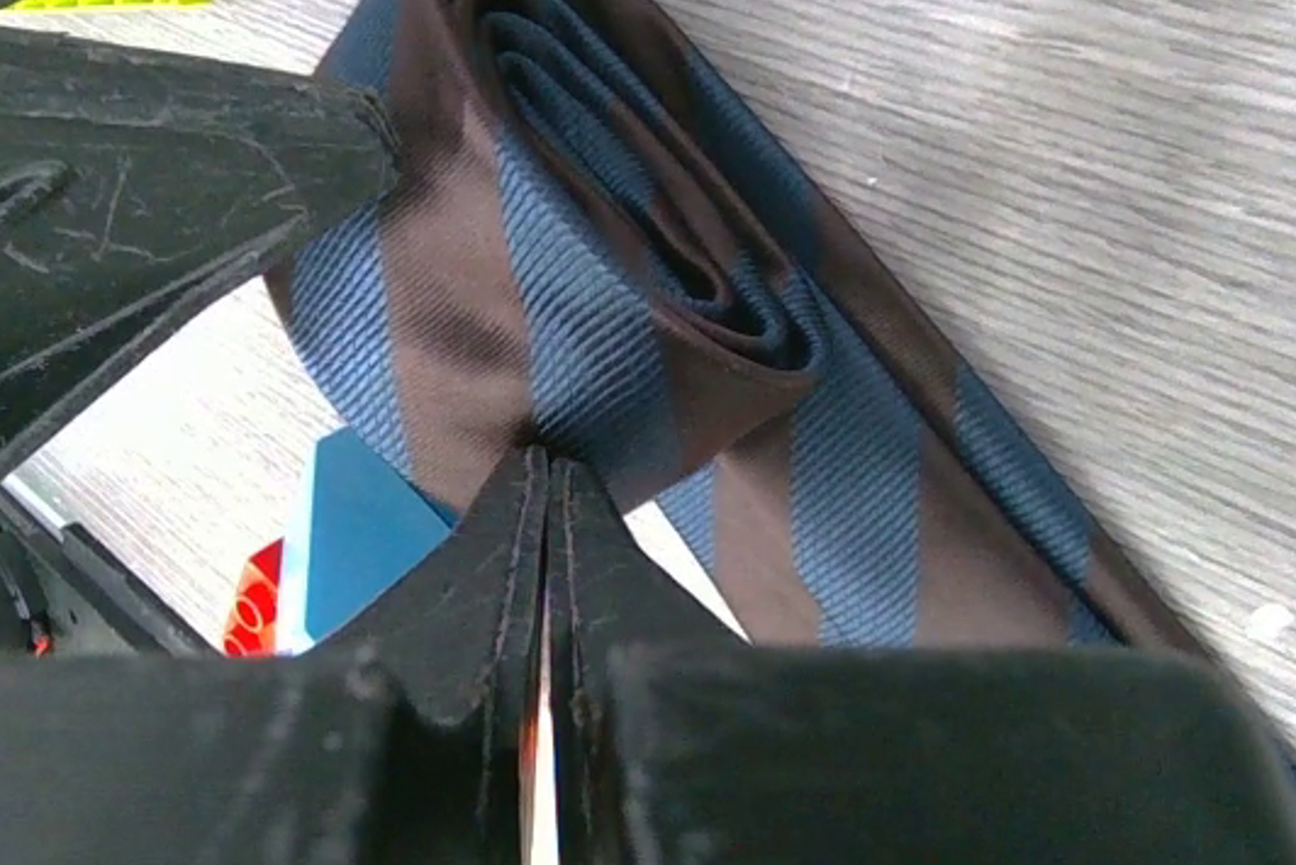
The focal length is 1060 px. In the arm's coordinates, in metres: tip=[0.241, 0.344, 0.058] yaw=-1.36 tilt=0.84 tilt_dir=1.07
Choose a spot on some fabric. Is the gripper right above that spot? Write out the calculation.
Fabric: at (607, 293)
Going straight down, the gripper lands at: (714, 386)
Gap right in the picture ~ 0.014 m, ignoring height (the point only appears left of the landing spot because of the viewpoint)
Gap up in the picture ~ 0.031 m
Picture right, in the arm's axes = (cos(yaw), sin(yaw)) = (cos(-1.36), sin(-1.36)) = (0.209, -0.978)
Picture up, in the arm's axes = (-sin(yaw), cos(yaw)) = (0.978, 0.209)
Move = gap right * picture right + gap up * picture up = 0.014 * (0.209, -0.978) + 0.031 * (0.978, 0.209) = (0.033, -0.007) m
New position = tip + move = (0.241, 0.344) + (0.033, -0.007) = (0.274, 0.337) m
Distance to move = sqrt(0.033**2 + (-0.007)**2) = 0.034 m
Lined up (within 0.02 m)? 0.034 >= 0.02, so no
